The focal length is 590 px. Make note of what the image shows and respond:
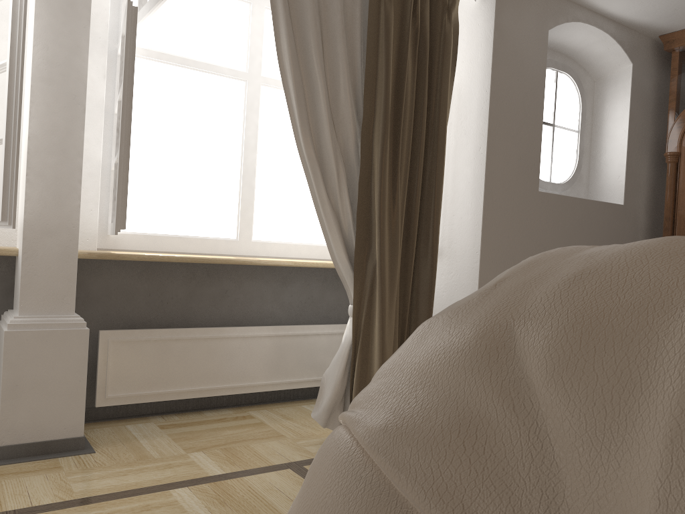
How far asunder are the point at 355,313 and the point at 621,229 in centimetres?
193

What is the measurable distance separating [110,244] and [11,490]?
125 cm

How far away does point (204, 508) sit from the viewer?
194cm

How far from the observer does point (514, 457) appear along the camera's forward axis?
0.35 m

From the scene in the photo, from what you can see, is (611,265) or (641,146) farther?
(641,146)

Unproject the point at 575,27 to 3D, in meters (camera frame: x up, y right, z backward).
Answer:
(1.29, 1.31, -3.34)

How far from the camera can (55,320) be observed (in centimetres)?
233

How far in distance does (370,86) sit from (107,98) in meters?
1.29

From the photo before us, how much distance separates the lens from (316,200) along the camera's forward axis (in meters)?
2.64

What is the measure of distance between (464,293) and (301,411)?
106 cm

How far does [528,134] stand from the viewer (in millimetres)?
3090

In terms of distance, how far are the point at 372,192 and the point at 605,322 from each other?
2.32m

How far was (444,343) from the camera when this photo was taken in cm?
45

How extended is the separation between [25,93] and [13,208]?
600 millimetres

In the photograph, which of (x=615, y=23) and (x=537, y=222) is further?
(x=615, y=23)

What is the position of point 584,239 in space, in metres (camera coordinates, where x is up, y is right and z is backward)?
(0.10, 1.39, -3.40)

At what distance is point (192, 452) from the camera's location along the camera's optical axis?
2.46 meters

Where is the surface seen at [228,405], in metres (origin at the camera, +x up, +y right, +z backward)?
(-0.79, -0.61, -3.18)

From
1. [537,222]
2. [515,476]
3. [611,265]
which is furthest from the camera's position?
[537,222]

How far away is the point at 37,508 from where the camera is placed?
1.88 metres

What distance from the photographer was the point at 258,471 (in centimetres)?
229

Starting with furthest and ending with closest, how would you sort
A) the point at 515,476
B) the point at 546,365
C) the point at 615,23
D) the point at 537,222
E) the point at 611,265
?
the point at 615,23, the point at 537,222, the point at 611,265, the point at 546,365, the point at 515,476

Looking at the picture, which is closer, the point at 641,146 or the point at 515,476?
the point at 515,476
